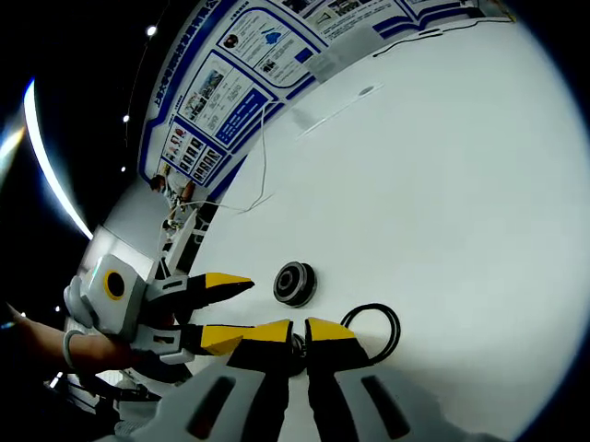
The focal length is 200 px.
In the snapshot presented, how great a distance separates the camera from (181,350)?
0.390ft

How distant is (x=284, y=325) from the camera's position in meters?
0.096

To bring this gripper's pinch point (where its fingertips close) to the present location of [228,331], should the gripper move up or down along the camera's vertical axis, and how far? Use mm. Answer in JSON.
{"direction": "down", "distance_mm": 22}

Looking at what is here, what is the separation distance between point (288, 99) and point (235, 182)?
5.561 feet

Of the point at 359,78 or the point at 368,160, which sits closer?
the point at 368,160

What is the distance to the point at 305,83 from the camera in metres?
1.687

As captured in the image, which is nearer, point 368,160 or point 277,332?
point 277,332

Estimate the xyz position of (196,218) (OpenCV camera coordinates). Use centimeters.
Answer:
(-117.8, -10.8, 204.5)

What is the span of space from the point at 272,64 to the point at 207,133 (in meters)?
1.386

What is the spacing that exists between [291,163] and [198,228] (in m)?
1.983

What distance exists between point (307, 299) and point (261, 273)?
0.353ft

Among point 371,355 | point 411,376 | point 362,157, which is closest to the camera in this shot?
point 411,376

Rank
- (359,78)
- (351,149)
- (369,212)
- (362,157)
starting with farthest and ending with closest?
(359,78) → (351,149) → (362,157) → (369,212)

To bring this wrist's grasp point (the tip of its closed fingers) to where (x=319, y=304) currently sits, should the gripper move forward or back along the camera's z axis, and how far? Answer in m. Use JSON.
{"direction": "forward", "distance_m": 0.037}

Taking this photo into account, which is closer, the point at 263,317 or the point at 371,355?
the point at 371,355

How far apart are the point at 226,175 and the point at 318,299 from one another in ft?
10.784

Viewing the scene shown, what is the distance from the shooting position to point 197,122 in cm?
221.7

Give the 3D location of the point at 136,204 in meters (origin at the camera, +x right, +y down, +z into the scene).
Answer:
(-3.640, -0.522, 3.262)

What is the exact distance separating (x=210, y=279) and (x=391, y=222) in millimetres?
175

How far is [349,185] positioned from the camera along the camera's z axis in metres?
0.221

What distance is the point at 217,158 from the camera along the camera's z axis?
2.770 metres

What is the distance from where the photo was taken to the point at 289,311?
0.602ft

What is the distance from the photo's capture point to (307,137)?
17.15 inches

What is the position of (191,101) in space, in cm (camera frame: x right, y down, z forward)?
(-143.8, -169.4, 191.8)

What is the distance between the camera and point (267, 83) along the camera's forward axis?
5.608 ft

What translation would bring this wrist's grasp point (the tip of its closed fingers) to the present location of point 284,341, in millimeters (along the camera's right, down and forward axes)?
(-10, -10, -48)

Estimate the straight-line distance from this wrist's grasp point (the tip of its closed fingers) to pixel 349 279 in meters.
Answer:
0.052
